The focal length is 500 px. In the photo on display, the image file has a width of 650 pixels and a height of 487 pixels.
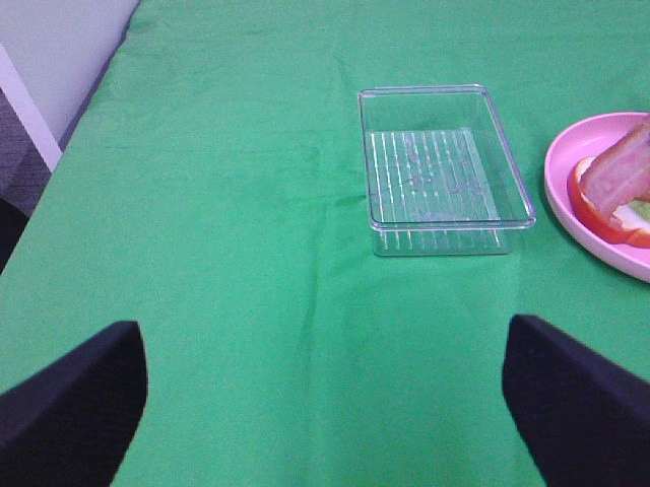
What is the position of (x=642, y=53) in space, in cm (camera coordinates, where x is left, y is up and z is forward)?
(-40.6, 21.4, 64.3)

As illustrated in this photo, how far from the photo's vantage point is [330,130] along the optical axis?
558 mm

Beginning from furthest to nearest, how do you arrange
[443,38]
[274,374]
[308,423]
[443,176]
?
1. [443,38]
2. [443,176]
3. [274,374]
4. [308,423]

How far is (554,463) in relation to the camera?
0.100 meters

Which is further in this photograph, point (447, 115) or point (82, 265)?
point (447, 115)

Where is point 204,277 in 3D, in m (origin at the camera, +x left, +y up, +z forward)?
(0.102, -0.048, 0.432)

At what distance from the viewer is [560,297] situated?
412mm

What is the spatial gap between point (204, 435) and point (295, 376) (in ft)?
0.240

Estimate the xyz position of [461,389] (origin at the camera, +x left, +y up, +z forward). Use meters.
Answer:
(-0.100, -0.121, 0.364)

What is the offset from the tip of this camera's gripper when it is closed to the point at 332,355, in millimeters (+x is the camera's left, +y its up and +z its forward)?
(-7, -71, 262)

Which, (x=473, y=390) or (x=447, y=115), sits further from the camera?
(x=447, y=115)

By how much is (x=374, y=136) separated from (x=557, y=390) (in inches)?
18.38

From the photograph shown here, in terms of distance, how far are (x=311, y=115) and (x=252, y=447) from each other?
36.4 cm

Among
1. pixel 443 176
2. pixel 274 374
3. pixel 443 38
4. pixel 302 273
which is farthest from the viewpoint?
pixel 443 38

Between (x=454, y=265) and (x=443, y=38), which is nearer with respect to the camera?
(x=454, y=265)

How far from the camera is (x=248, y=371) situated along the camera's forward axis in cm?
37.6

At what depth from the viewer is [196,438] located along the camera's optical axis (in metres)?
0.346

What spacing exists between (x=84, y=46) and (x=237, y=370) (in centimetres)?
47.3

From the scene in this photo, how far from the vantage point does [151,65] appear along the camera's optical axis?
2.129 ft

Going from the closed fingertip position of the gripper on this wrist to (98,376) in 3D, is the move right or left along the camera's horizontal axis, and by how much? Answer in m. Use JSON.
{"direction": "left", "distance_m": 0.043}

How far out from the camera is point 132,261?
44.5 cm

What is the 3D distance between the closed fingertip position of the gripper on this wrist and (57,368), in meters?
0.056

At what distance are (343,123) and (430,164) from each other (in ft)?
0.368

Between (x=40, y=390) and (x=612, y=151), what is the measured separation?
0.465m

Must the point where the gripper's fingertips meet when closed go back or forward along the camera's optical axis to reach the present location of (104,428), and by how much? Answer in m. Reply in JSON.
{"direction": "back", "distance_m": 0.021}

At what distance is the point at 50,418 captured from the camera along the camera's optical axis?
0.266ft

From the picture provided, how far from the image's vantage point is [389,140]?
0.544 metres
